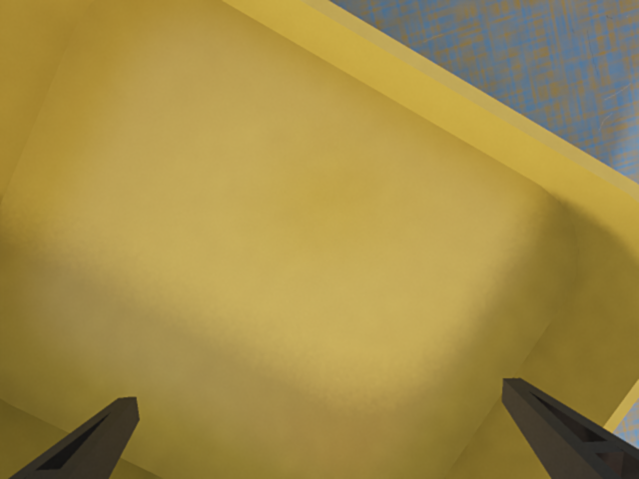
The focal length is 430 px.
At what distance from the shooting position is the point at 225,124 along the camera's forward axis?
0.229 m

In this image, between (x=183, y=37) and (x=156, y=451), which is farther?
(x=156, y=451)

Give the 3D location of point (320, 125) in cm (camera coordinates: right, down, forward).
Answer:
(0.1, -6.0, 22.9)

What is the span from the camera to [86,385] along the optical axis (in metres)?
0.256

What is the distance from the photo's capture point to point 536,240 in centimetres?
23.8

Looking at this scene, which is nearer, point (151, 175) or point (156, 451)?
point (151, 175)

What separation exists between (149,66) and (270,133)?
70 millimetres

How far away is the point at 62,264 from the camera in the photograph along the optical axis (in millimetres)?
243

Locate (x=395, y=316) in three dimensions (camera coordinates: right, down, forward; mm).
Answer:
(43, 44, 247)

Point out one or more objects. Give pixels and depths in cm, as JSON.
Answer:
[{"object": "bin", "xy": [293, 247], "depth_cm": 24.0}]

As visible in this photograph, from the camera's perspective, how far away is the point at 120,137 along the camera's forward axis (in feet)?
0.758

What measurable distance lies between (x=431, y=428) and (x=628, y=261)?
0.140 meters

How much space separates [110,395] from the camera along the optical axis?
10.11 inches

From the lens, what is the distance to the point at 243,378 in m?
0.254

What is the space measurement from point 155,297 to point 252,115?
0.379 feet

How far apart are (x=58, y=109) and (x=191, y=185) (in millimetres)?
79

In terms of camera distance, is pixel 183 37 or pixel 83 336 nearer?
pixel 183 37

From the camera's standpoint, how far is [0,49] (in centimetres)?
18.6
